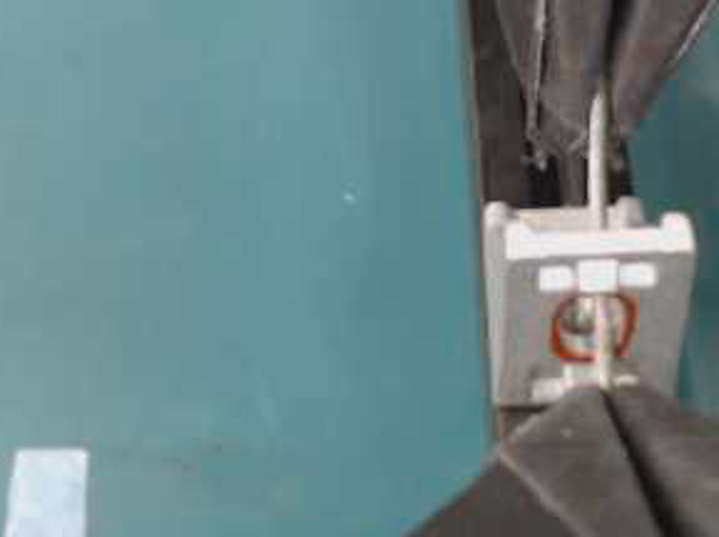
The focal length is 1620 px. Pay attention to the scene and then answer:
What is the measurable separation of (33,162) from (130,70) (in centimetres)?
2.4

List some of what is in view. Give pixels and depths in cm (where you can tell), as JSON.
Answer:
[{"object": "wire", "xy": [595, 162]}, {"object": "fitting", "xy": [590, 316], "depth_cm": 17.8}]

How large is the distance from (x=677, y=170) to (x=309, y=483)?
0.262 feet

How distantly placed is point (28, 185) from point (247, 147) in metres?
0.035

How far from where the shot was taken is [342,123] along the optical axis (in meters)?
0.262

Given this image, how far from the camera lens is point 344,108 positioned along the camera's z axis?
0.265m

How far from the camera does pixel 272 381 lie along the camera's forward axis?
23.0 centimetres

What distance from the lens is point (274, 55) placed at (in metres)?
0.273

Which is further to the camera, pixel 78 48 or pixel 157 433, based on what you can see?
pixel 78 48

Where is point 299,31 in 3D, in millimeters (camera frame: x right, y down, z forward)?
(-10, -40, 277)

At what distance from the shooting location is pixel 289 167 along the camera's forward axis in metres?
0.257

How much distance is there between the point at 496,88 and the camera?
212 millimetres

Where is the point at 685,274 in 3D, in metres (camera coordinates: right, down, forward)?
(0.035, 0.001, 0.172)

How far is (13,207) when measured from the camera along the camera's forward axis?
0.833 ft

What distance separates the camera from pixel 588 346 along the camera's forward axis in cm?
18.2

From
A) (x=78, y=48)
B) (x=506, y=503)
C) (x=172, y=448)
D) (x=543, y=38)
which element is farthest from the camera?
(x=78, y=48)

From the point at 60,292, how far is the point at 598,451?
0.136m

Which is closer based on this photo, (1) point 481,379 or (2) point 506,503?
(2) point 506,503
